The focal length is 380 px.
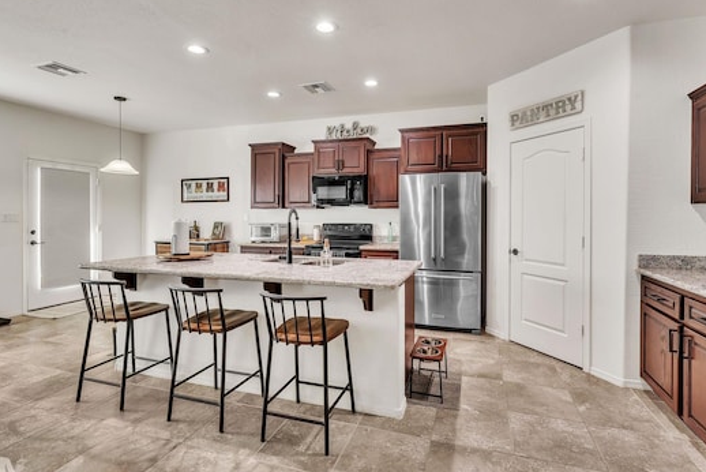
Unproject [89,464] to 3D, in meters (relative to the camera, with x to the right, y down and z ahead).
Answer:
(-1.40, 1.21, 2.15)

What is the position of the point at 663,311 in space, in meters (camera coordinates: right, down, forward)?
(2.08, 0.50, 2.49)

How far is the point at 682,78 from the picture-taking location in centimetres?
265

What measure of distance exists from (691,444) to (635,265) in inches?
46.9

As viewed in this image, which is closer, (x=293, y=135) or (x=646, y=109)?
(x=646, y=109)

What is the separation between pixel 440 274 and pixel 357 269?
185 centimetres

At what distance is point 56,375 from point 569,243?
4456 mm

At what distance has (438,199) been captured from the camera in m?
4.25

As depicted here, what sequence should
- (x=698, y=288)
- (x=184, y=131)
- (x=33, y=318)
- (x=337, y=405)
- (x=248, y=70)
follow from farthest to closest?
1. (x=184, y=131)
2. (x=33, y=318)
3. (x=248, y=70)
4. (x=337, y=405)
5. (x=698, y=288)

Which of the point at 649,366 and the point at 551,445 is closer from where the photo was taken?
the point at 551,445

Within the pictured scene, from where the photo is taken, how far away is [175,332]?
3166 mm

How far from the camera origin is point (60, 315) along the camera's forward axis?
506cm

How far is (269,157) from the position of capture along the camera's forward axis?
5628 millimetres

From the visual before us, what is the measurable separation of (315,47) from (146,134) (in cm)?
479

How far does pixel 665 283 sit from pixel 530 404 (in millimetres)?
1216

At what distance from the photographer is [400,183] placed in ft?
14.7

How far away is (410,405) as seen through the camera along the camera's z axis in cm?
267

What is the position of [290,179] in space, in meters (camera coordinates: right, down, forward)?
(-0.89, -0.84, 5.56)

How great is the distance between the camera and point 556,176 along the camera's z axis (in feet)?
11.0

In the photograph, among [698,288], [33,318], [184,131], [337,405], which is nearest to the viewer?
[698,288]

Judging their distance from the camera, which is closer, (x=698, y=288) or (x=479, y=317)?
(x=698, y=288)

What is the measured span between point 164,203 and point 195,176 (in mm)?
766

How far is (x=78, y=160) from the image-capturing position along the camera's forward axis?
568 centimetres
